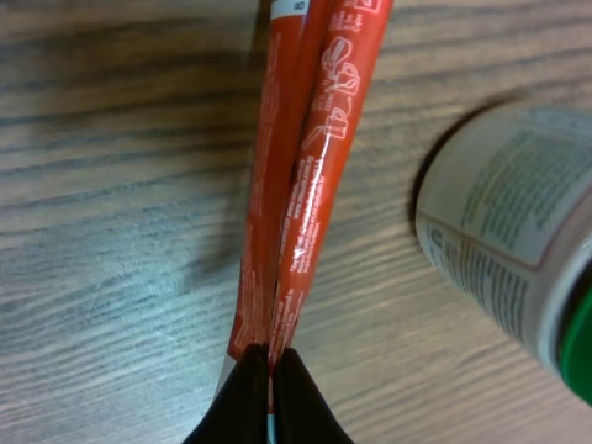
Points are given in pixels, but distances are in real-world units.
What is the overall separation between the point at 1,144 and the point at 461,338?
0.189 metres

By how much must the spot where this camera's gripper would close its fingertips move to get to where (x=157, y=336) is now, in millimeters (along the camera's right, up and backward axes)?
(-42, -4, -38)

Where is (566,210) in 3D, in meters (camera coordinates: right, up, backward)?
(0.060, 0.003, -0.092)

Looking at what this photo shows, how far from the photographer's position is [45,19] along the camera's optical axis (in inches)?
3.33

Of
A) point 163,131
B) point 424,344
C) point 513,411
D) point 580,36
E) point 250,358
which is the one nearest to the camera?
point 250,358

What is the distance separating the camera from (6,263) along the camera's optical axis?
10.6cm

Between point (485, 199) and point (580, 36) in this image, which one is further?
point (580, 36)

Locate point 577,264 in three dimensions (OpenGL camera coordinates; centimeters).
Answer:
(6.0, -0.9, -8.8)

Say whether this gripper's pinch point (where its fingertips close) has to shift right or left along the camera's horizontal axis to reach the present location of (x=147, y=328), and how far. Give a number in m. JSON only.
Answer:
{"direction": "left", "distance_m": 0.044}

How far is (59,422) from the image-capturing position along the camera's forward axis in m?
0.137

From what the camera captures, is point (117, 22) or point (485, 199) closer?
point (117, 22)

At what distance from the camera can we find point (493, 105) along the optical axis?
13.3cm

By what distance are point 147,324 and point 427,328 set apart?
116mm

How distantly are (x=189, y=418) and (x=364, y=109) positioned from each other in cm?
13.3

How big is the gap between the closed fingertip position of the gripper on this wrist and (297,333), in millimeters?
59

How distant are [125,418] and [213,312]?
0.056m

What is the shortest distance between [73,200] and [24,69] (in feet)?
0.110

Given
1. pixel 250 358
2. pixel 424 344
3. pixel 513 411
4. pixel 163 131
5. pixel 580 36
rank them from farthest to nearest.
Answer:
pixel 513 411
pixel 424 344
pixel 580 36
pixel 163 131
pixel 250 358

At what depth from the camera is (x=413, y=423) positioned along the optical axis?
208 mm

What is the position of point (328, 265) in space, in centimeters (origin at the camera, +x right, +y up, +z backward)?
(1.1, -1.5, -14.2)

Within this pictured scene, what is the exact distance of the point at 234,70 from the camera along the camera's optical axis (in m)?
0.102

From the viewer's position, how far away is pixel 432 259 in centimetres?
14.0

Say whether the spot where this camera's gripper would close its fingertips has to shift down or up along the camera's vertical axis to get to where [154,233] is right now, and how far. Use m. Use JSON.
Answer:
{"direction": "up", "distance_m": 0.031}

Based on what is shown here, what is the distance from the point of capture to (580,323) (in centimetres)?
8.9

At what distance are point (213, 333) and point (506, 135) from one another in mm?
112

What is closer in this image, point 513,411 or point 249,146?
point 249,146

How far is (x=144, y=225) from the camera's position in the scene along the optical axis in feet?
0.373
